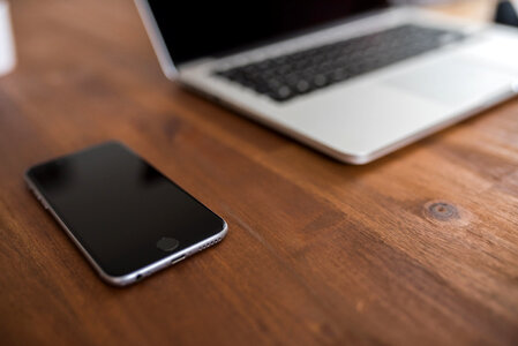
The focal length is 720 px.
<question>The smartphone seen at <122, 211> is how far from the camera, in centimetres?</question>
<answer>Roughly 44.4 cm from the viewpoint.</answer>
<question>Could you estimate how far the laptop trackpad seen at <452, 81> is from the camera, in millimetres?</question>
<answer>About 594 mm from the camera.</answer>
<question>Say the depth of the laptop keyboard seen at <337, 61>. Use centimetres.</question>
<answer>Depth: 64.4 cm.</answer>
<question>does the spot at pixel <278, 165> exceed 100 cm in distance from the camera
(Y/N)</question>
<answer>N.</answer>
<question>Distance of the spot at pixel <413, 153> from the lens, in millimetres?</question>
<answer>That's 515 mm.</answer>
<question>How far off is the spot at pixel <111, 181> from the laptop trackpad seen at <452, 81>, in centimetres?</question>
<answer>The distance is about 29.3 cm.</answer>
